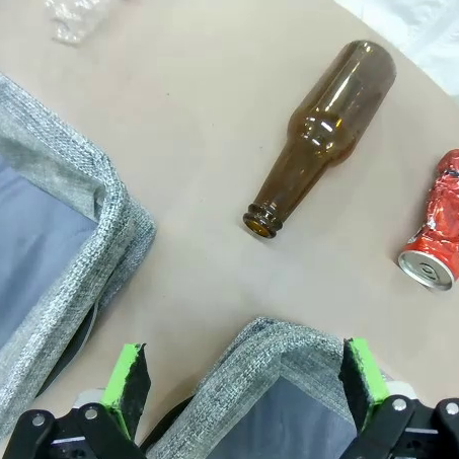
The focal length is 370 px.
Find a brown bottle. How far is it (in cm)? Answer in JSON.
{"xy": [324, 136], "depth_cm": 25.3}
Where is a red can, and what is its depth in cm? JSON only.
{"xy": [446, 220], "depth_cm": 27.2}
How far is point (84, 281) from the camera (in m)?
0.161
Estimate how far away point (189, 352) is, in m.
0.258
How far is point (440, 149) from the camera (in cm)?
32.3
